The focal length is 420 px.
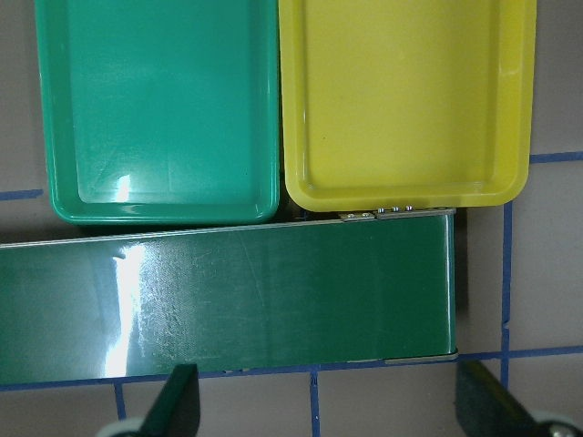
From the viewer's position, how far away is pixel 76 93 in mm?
471

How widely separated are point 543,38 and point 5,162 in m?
0.62

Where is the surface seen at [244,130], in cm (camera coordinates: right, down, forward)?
(-5.5, -9.9, 47.9)

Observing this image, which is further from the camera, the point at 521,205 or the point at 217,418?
the point at 217,418

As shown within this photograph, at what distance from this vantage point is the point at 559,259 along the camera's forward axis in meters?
0.51

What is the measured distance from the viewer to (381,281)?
437mm

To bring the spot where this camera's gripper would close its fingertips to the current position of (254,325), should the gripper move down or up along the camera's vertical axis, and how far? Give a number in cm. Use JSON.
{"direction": "down", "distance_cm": 5.4}

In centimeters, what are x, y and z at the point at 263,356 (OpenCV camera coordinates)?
(-3.1, 14.6, 44.9)

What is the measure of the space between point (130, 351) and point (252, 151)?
10.01 inches

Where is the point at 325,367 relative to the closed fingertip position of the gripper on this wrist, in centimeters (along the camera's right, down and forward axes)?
(2.8, 12.7, 36.6)

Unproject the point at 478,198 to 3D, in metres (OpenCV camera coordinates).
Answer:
(0.202, -0.021, 0.461)

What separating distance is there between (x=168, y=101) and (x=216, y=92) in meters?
0.06

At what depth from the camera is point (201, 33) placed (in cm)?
46.2

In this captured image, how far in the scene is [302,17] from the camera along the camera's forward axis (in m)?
0.46

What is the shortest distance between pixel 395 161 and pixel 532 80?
0.16 metres

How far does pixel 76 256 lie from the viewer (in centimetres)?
43.2

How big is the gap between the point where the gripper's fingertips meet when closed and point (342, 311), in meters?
0.29

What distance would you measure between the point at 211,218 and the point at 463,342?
0.34 meters

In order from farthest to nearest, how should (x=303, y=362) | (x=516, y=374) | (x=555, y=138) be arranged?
(x=516, y=374)
(x=555, y=138)
(x=303, y=362)

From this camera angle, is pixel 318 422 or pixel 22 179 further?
pixel 318 422

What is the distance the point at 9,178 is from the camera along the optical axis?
0.49 meters

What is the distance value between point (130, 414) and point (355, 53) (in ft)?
1.70

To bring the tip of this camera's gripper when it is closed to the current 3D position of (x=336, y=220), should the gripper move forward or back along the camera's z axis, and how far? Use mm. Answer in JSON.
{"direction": "forward", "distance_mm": 269}

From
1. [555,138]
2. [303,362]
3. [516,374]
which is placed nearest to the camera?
[303,362]

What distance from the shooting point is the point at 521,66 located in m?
0.44

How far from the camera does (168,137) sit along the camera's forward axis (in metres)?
0.48

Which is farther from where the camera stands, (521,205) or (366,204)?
(521,205)
